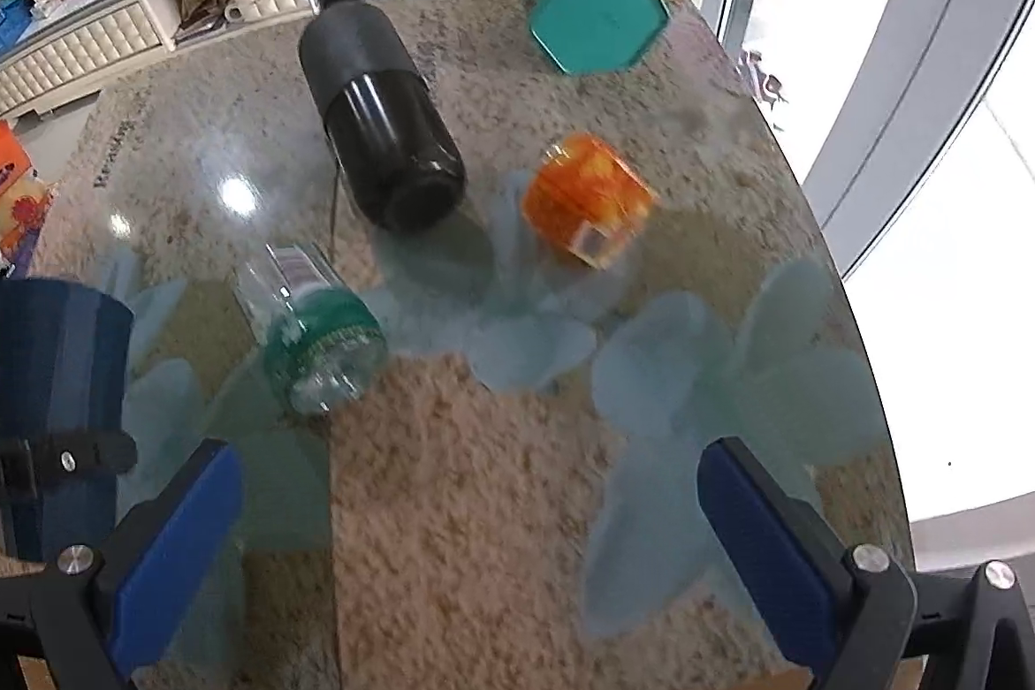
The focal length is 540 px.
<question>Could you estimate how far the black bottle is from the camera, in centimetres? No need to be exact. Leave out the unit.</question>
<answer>30</answer>
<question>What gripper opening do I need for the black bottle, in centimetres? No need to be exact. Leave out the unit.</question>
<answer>7</answer>
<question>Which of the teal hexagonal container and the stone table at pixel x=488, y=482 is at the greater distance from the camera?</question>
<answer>teal hexagonal container</answer>
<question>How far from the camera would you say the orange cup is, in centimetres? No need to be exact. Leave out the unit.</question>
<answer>27</answer>
